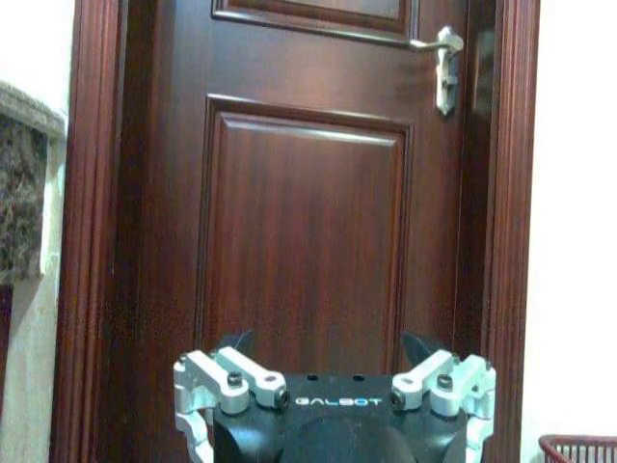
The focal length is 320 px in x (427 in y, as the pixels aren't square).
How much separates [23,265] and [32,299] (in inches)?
1.87

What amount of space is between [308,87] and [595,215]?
1.915 feet

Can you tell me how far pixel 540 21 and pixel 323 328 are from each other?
24.08 inches

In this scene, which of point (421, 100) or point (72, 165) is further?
point (421, 100)

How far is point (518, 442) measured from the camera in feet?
1.83

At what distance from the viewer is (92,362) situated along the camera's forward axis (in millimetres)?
514

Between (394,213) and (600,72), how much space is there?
42.3cm

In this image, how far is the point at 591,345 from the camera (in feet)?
1.90

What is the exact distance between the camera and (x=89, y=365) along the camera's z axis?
0.51 meters

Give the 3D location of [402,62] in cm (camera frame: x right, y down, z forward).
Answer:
(20.1, -28.6, 69.3)

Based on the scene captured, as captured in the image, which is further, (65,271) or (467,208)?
(467,208)

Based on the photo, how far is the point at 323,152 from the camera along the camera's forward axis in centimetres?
67.1

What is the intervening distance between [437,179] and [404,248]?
13.8 cm

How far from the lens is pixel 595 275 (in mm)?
581

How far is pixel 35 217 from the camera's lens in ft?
1.56

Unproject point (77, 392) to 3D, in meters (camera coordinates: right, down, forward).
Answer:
(-0.382, 0.193, 0.507)

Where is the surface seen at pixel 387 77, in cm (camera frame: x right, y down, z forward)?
(16.5, -25.8, 68.8)

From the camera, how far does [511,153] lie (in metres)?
0.59

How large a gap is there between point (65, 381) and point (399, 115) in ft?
2.38

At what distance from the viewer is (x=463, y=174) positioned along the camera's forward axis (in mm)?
695
